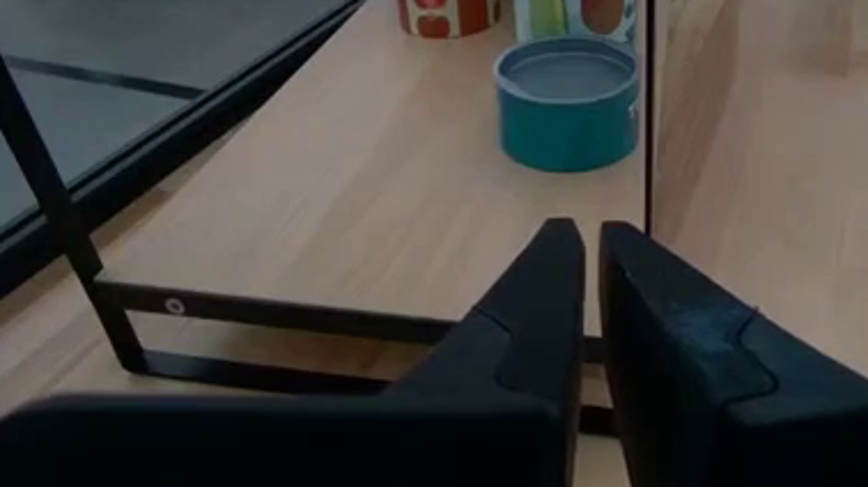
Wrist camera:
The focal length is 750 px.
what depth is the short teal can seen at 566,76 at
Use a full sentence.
The short teal can seen at 566,76 has a depth from the camera of 32.1 cm.
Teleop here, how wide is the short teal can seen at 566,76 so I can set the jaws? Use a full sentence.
For the short teal can seen at 566,76, the width is 5.7 cm.
